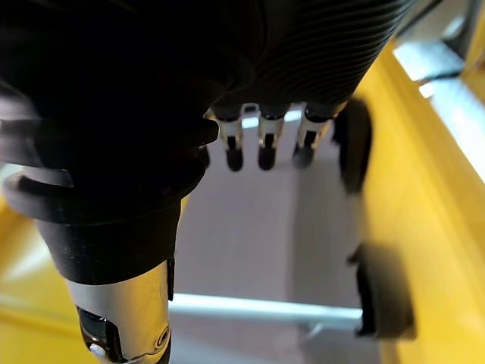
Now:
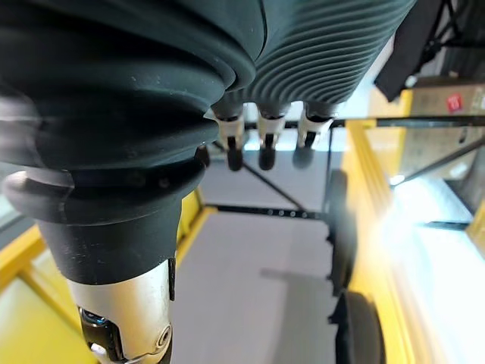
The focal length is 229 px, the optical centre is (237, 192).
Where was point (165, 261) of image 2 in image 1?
on the gripper
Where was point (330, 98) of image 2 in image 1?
on the gripper
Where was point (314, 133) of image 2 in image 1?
on the gripper
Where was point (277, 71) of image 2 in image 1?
on the gripper
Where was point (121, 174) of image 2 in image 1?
on the gripper
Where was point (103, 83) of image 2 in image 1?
on the gripper
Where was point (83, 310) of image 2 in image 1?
on the gripper
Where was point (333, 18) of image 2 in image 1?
on the gripper
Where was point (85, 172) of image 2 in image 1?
on the gripper
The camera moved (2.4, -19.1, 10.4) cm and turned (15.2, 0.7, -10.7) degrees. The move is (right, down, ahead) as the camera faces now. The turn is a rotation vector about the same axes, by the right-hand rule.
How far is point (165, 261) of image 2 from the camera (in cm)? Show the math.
In image 1: it moves with the camera, so can't triangulate
Depth ≈ 8.3 cm
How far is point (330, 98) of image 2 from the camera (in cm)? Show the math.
In image 1: it moves with the camera, so can't triangulate
Depth ≈ 11.3 cm
